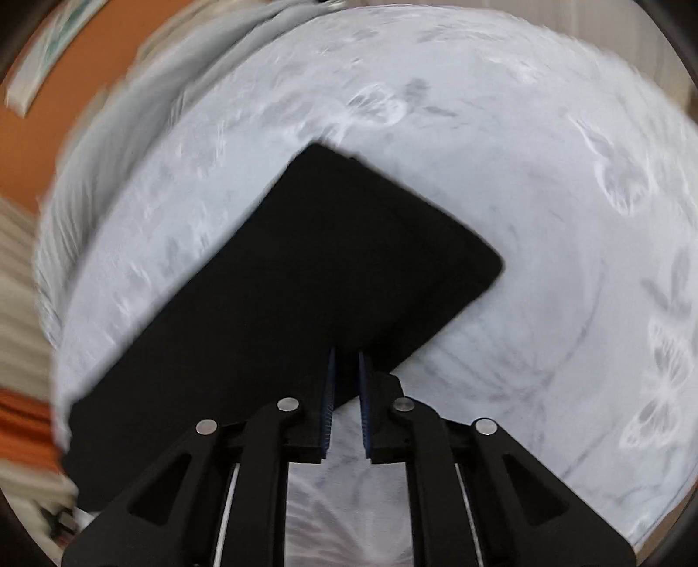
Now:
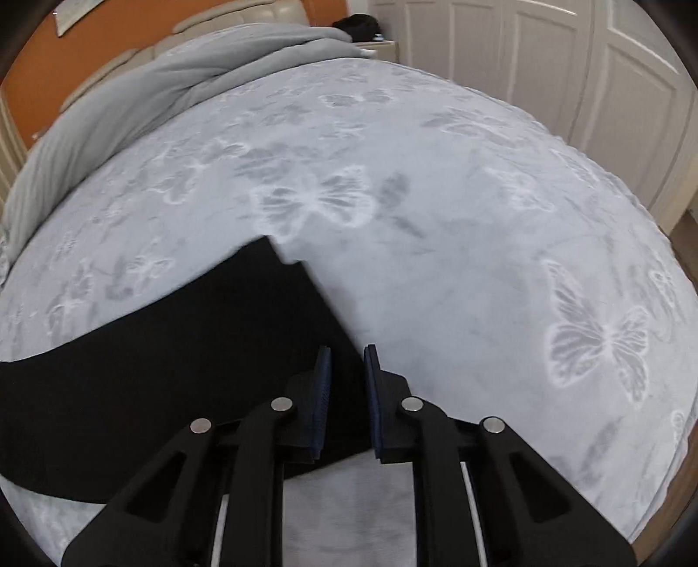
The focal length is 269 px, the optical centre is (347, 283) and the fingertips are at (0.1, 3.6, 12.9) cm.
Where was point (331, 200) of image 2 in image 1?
[362, 113]
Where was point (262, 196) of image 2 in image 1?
[295, 132]
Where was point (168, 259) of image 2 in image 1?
[220, 210]
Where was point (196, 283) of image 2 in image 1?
[251, 222]
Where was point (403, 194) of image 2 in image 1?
[425, 91]
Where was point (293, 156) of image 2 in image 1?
[310, 96]
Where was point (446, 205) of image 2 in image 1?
[466, 90]
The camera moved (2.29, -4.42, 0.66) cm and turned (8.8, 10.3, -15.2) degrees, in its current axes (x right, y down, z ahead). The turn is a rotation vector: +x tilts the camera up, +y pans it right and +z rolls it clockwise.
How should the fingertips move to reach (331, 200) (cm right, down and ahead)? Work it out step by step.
In image 1: (362, 113)
Lens distortion: too large to triangulate
Estimated depth ≈ 21.5 cm
Right of the camera ≈ -1.3 cm
Down from the camera ≈ -6.8 cm
Offset = (right, down, depth) - fingertips = (-1.3, -6.8, 21.5) - (0.1, 3.6, 12.9) = (-1.4, -10.4, 8.6) cm
Would the fingertips close on that exact spot? no
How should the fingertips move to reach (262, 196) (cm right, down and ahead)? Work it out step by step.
In image 1: (295, 132)
Lens distortion: too large to triangulate
Estimated depth ≈ 23.4 cm
Right of the camera ≈ -7.9 cm
Down from the camera ≈ -8.1 cm
Offset = (right, down, depth) - fingertips = (-7.9, -8.1, 23.4) - (0.1, 3.6, 12.9) = (-8.0, -11.7, 10.5) cm
Would the fingertips close on that exact spot? no
